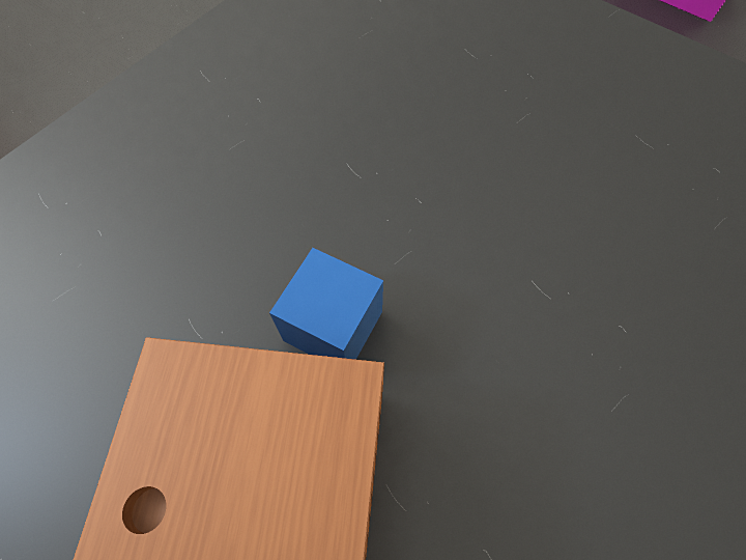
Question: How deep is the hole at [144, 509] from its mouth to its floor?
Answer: 9 mm.

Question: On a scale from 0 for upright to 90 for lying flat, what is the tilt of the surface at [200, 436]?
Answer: 90 deg.

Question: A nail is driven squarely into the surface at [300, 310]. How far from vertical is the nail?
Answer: 0 deg.

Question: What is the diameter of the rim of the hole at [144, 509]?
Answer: 18 mm.

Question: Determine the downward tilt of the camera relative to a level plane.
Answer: 64 deg.

